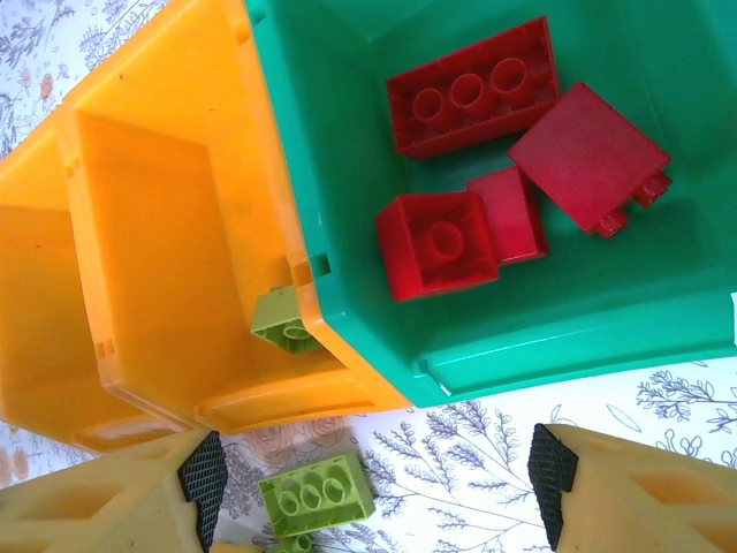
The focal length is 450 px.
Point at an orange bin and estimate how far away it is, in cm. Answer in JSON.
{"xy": [173, 156], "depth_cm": 24.9}
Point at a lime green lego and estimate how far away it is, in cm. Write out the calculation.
Position in the image: (326, 494)
Opposite edges: (307, 466), (326, 526)
Apparent span = √((326 - 307)² + (526 - 466)²) = 63 px
Physical span ≈ 3.0 cm
Distance from the camera = focal length · physical span / apparent span = 450 · 3.0 / 63 = 21.4 cm
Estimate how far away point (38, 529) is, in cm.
5.8
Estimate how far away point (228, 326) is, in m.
0.250
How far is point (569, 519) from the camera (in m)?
0.078
